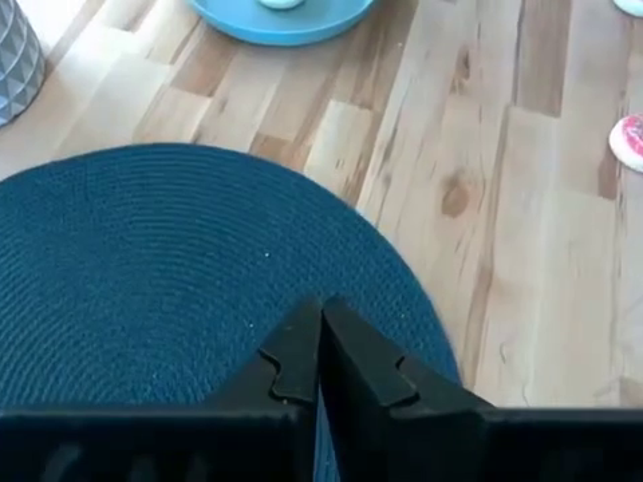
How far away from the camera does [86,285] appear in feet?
0.876

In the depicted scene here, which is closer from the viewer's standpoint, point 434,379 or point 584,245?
point 434,379

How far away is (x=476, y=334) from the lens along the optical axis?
11.08 inches

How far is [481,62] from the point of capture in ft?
1.263

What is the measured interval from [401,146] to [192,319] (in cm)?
20.0

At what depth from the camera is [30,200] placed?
289mm

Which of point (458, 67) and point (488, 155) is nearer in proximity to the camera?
point (488, 155)

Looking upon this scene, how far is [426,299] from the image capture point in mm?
286

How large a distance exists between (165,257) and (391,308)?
0.497 feet

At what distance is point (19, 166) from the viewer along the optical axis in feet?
0.983

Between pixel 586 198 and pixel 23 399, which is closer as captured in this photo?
pixel 23 399

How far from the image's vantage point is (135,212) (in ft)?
0.960

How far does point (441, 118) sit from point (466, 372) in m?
0.196

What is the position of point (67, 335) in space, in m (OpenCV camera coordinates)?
(-0.157, 0.058, 0.253)

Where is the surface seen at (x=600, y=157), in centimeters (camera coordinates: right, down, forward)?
(21.4, -6.5, 35.2)

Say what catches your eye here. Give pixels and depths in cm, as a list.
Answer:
- dark mat (121, 281): 27.1 cm

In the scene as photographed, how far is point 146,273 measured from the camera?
0.275 metres

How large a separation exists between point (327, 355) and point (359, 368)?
0.70 inches
